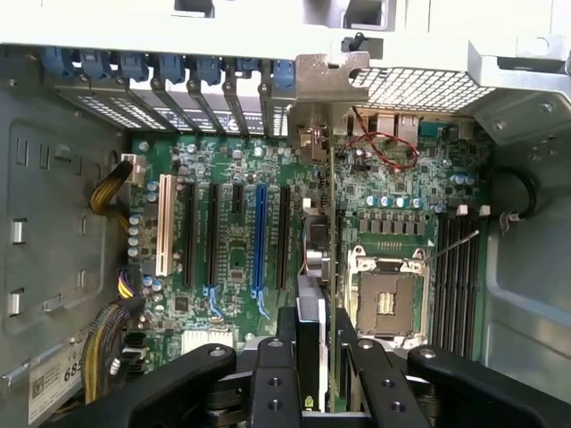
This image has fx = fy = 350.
Q1. Compared with the CPU socket at (390, 299), is the surface at (12, 270) farther from the camera?
A1. no

Q2. So how far away from us is the surface at (540, 379) in this picture? Tell me briefly.
A2. 24.9 centimeters or so.

Q3. Out of the surface at (35, 252) and the surface at (228, 309), which is closer in? Answer in a sentence.
A3. The surface at (35, 252) is in front.

Q4. How far does the surface at (196, 102) lie from the point of view of this shot? Tell me briefly.
A4. 21.6 centimeters or so.

Q5. please estimate depth for the surface at (373, 256)
Tell me briefly.
A5. Depth: 31.2 centimeters.

